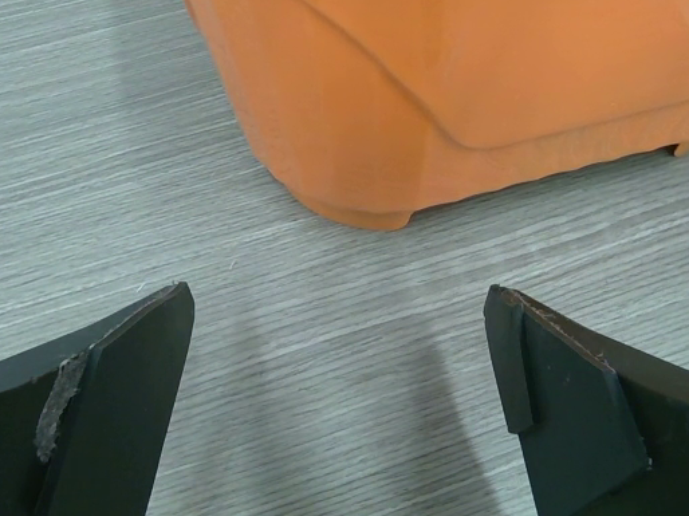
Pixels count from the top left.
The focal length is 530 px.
<question>Straight-line distance, the point at column 51, row 56 to the point at column 394, row 325? Report lengths in millimeters. Just the number.</question>
<answer>242</answer>
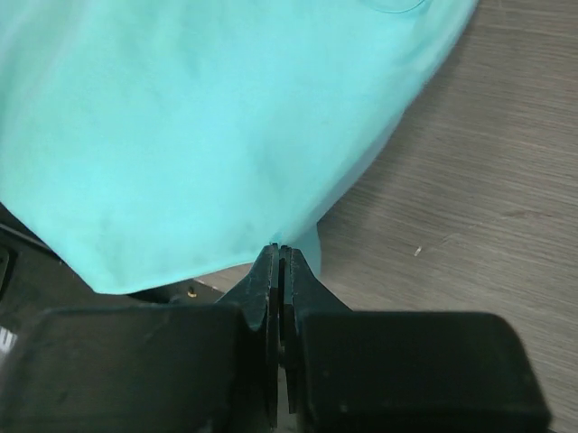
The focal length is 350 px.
<question>Straight-line distance, the point at column 358, row 373 to the point at column 517, row 31? Report lengths in millimeters. Just the number.</question>
<answer>332</answer>
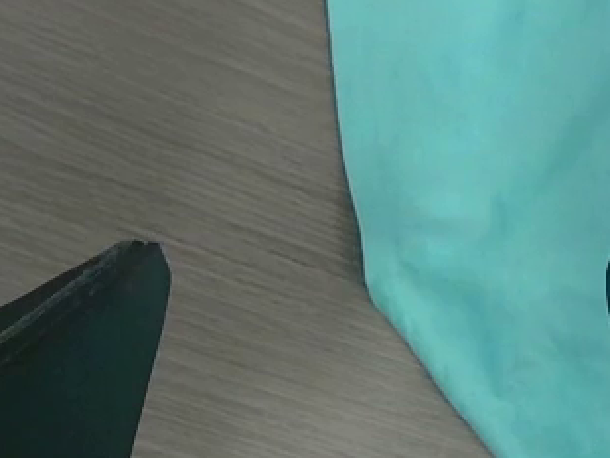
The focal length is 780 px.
<question>Straight-line distance, the point at column 303, row 156 to the point at column 318, row 324? Report lengths in millimeters. Just the number.</question>
<answer>75</answer>
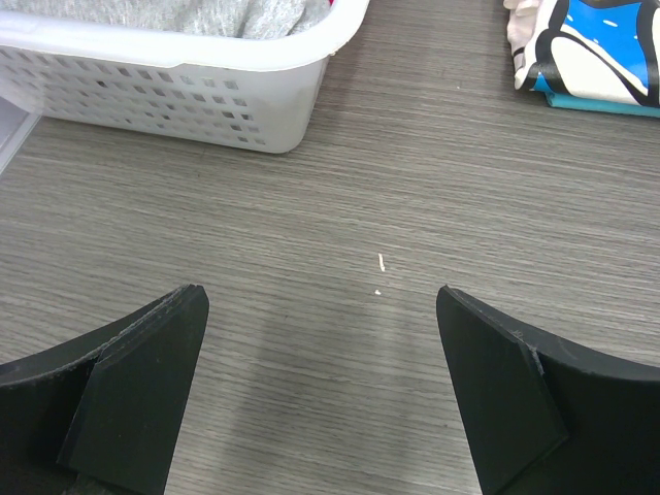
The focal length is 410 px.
<question>Straight-line distance, the point at column 161, row 345 to the point at column 629, row 275? Report lengths in millimeters. Just the number.</question>
<answer>230</answer>
